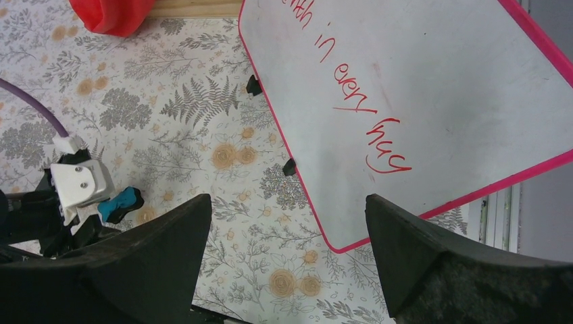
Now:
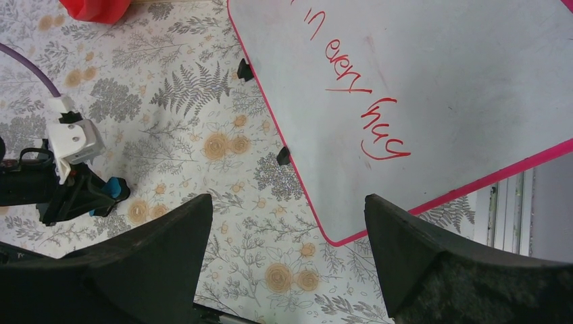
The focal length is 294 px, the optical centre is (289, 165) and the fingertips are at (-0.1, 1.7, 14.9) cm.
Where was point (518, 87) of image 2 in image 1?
[504, 116]
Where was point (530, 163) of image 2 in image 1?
[517, 178]
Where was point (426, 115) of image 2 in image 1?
[426, 135]
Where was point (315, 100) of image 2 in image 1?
[323, 117]
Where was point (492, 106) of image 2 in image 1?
[483, 131]
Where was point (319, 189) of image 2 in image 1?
[323, 198]
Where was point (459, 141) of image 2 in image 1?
[455, 159]
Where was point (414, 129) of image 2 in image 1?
[415, 147]
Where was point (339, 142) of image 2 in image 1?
[344, 156]
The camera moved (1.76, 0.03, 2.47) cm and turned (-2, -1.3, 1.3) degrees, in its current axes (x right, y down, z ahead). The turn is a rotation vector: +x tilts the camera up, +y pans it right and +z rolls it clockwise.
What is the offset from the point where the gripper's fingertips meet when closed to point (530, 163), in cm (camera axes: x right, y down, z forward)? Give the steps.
In image 1: (517, 178)
Lens distortion: small
Corrected for the turn = (517, 178) rotated by (2, 1.3, -1.3) degrees = (528, 163)
Shift in x = 528 - 530 = -2 px, too small to triangulate
Depth ≈ 15.7 cm
Right of the camera ≈ 13.1 cm
Down from the camera ≈ -0.1 cm
From the fingertips = (right, down, depth) - fingertips = (13.1, -0.1, 15.7) - (-0.1, 1.7, 14.9) = (13.2, -1.8, 0.8) cm
Would the fingertips close on that exact spot? no
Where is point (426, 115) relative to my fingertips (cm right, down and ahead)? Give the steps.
In image 1: (426, 135)
Lens distortion: small
Corrected for the turn = (426, 135) rotated by (2, 1.3, -1.3) degrees = (434, 121)
Shift in x = 434 - 426 = 8 px, too small to triangulate
Depth ≈ 20.6 cm
Right of the camera = (x - centre x) * depth / focal length = (426 - 289) * 20.6 / 294 = 9.6 cm
Down from the camera = (y - centre y) * depth / focal length = (115 - 165) * 20.6 / 294 = -3.5 cm
From the fingertips = (right, down, depth) - fingertips = (9.6, -3.5, 20.6) - (-0.1, 1.7, 14.9) = (9.7, -5.2, 5.7) cm
Would the fingertips close on that exact spot? no
